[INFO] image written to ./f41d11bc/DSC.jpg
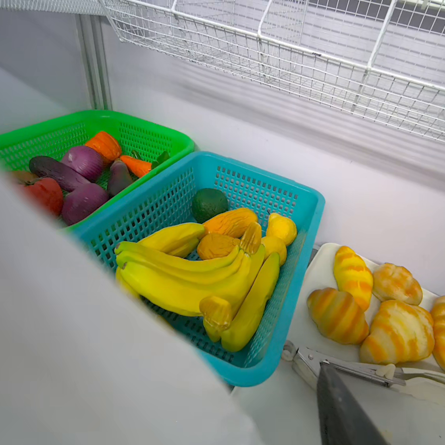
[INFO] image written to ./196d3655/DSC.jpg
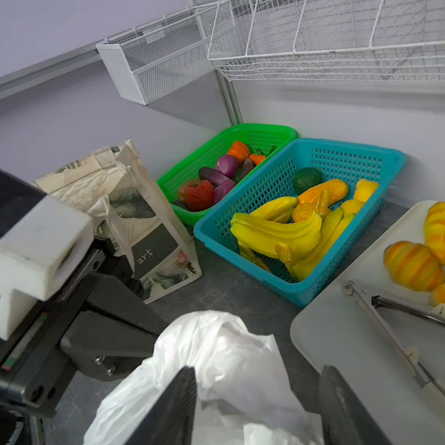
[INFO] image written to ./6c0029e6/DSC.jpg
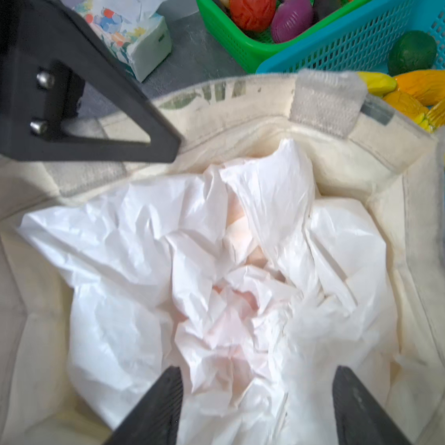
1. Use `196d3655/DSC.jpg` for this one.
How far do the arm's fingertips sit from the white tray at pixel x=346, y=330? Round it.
roughly 13 inches
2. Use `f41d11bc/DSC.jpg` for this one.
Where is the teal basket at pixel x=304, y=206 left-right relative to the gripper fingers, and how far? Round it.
right 4 inches
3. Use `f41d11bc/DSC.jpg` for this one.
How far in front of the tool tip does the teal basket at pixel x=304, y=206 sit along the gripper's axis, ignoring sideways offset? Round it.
roughly 15 inches
